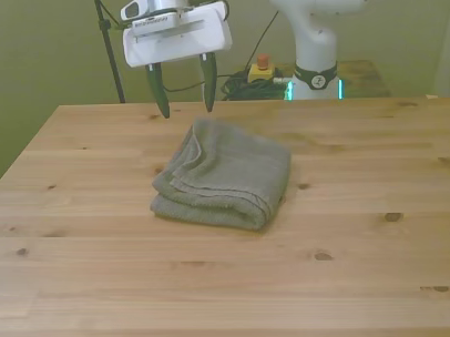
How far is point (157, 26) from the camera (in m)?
0.759
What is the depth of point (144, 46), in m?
0.773
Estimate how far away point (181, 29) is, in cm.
74.7
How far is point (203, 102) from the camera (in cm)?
75.7
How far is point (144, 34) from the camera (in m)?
0.773
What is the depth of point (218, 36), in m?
0.722
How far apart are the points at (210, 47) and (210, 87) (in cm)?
7.1
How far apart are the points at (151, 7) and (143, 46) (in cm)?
7.4
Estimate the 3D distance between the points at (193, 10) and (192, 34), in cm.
4.0
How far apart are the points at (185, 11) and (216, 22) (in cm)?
6.1
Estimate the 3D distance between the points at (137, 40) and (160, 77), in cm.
7.5
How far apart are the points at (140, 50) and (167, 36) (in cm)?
6.2
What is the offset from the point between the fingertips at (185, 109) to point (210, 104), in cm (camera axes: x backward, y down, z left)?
1.4, -0.7, -4.5
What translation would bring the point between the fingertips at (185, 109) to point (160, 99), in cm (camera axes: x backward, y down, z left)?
-0.2, -1.8, 4.6
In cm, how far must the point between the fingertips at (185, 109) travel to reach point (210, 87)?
6.2
